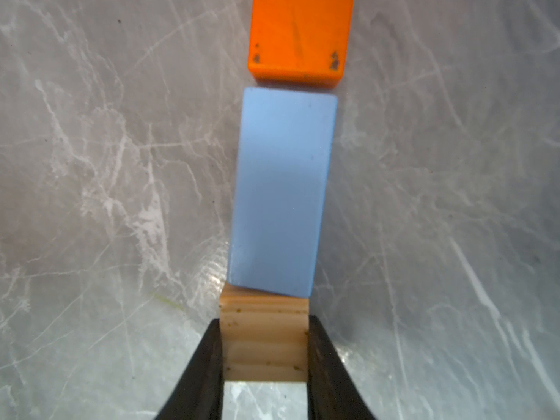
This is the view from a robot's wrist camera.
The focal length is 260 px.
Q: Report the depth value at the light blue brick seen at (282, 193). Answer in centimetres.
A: 7.9 cm
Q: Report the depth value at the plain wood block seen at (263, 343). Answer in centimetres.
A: 8.5 cm
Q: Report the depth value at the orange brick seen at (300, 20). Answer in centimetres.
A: 7.3 cm
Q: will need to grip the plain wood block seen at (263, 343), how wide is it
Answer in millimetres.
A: 29 mm
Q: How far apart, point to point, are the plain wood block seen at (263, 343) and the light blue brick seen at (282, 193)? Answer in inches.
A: 1.9 in
